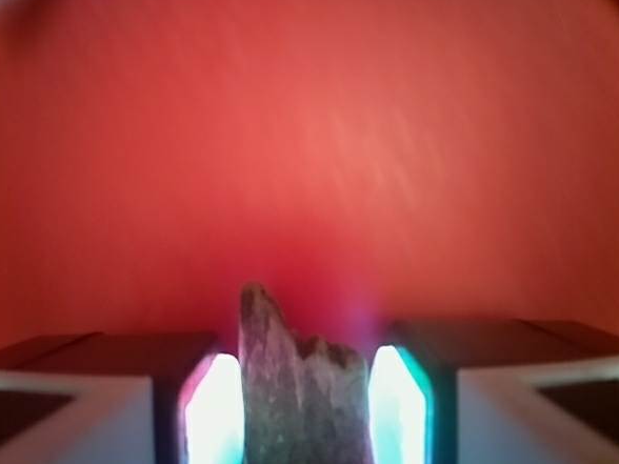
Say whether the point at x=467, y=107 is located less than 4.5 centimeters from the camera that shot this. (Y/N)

N.

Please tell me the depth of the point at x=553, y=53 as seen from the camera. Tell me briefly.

The depth is 7.8 centimeters.

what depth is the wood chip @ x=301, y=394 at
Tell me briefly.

7.2 centimeters, roughly.

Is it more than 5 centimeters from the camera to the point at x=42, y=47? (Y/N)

Y.

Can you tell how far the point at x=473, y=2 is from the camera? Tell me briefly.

Close to 7.8 centimeters.

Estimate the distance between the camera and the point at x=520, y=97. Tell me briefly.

The depth is 7.9 centimeters.

